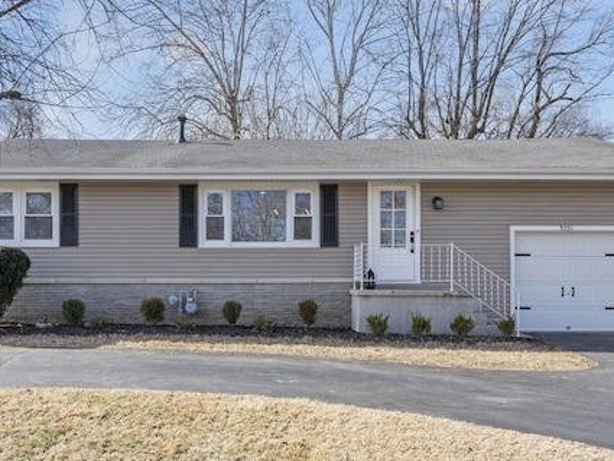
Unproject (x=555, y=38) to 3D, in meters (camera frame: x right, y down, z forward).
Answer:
(10.13, -7.82, 23.62)

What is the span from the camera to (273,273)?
11.4 metres

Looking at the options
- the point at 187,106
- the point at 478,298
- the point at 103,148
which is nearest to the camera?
the point at 478,298

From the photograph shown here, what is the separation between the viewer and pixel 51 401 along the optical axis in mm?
4973

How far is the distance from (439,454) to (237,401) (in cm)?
205

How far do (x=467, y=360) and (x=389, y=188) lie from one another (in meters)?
4.38

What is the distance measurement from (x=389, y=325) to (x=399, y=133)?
14.9m

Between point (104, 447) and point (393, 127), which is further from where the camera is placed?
point (393, 127)

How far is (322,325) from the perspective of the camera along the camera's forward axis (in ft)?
37.2

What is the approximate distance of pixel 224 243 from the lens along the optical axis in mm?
11487

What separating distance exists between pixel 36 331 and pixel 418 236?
752 centimetres

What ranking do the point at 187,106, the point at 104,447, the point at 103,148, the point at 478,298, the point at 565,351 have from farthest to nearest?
the point at 187,106
the point at 103,148
the point at 478,298
the point at 565,351
the point at 104,447

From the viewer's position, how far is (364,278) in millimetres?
11166

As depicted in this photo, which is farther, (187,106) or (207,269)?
(187,106)

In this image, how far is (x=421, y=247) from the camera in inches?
455

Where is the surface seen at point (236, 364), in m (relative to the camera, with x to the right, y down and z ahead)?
(-0.94, 1.78, 7.39)

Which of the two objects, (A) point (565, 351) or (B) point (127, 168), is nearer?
(A) point (565, 351)

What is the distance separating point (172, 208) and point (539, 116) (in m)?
18.5

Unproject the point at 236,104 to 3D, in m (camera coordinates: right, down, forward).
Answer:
(-2.91, -5.13, 23.26)

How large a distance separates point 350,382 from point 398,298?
4.19 metres

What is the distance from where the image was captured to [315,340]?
32.4 ft

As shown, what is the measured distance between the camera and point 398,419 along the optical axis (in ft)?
16.1

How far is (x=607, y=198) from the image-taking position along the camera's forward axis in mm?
11682
